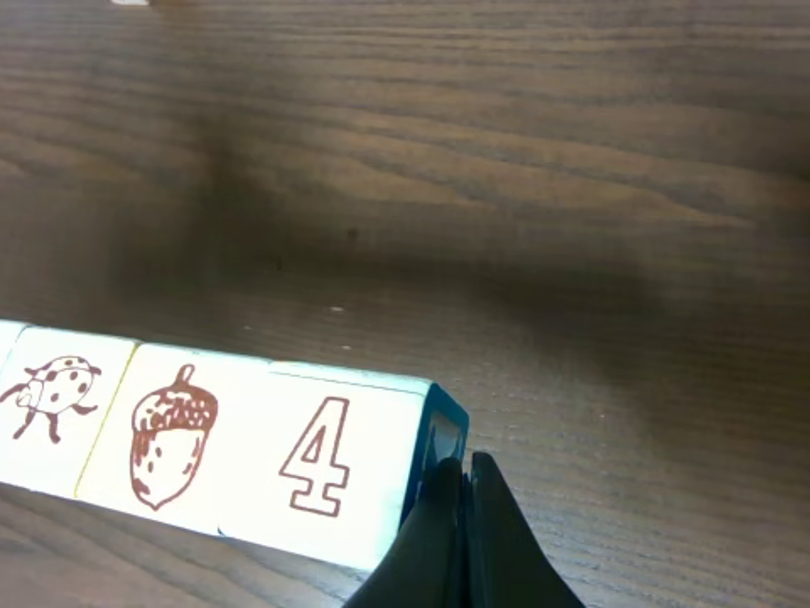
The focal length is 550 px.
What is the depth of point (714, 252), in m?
0.204
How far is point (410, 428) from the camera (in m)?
0.090
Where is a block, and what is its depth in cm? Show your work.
Location: (29, 445)
Edges: (13, 484), (75, 332)
Size in pixels = sqrt((75 - 13)**2 + (484 - 332)**2) = 164 px
Real size ~ 3.1 cm
Depth = focal length * real size / size in pixels = 550 * 3.1 / 164 = 10.4 cm
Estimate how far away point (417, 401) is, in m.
0.092
